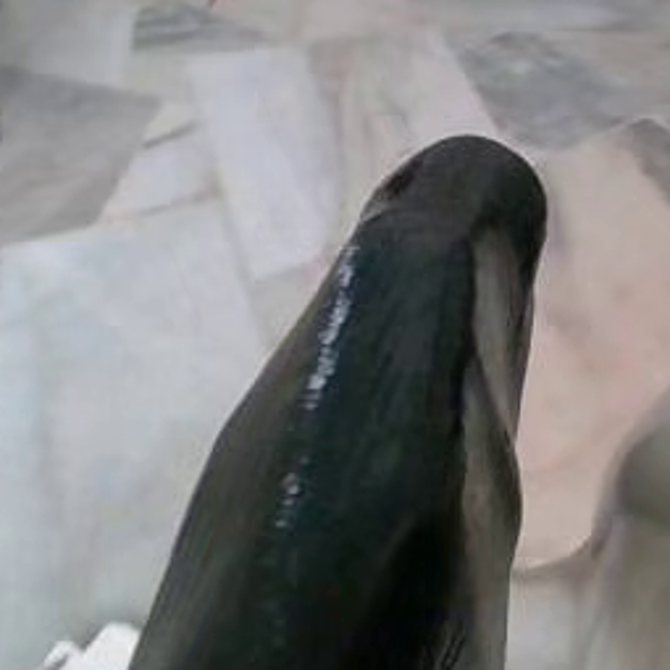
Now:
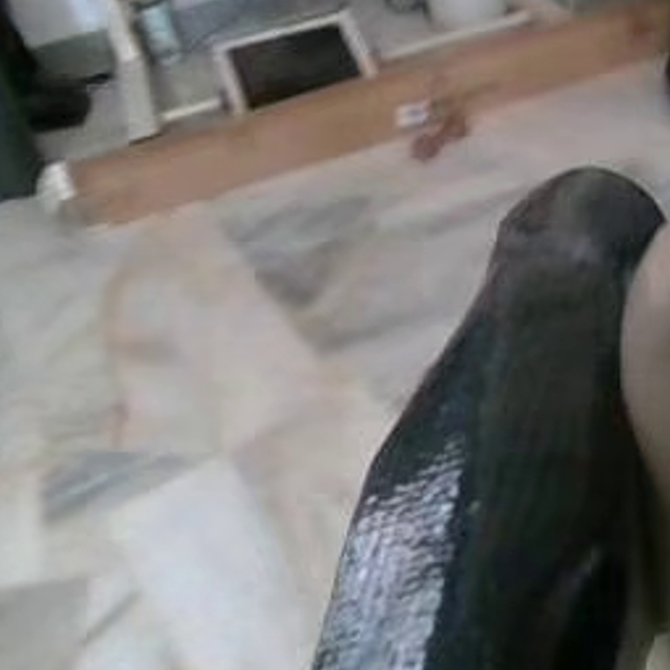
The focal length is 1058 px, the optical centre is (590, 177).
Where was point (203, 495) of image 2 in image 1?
[274, 69]
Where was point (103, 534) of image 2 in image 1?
[180, 71]
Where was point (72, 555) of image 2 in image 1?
[149, 78]
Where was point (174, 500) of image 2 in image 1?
[248, 65]
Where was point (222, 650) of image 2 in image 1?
[257, 191]
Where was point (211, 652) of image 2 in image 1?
[247, 191]
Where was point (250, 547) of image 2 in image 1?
[303, 123]
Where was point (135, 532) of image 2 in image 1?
[208, 78]
